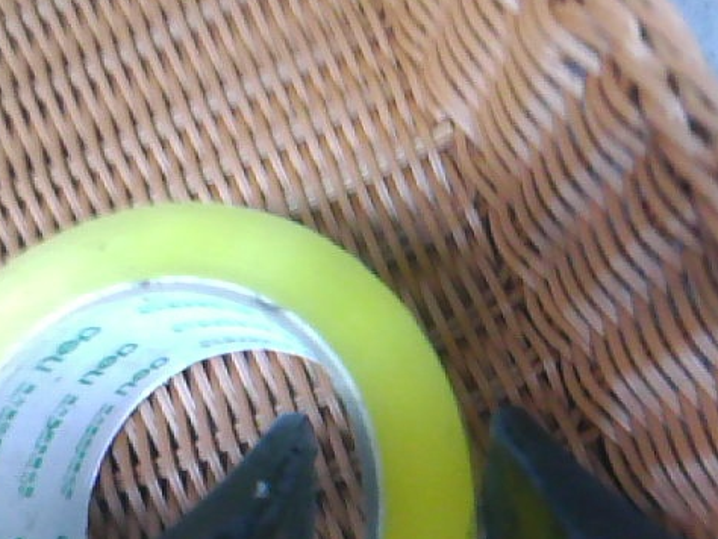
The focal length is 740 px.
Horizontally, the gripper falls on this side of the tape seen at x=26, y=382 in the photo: right
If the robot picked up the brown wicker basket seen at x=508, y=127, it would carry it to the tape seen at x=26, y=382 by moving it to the left in the frame.
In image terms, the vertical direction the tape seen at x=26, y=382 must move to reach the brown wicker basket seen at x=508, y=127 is up.
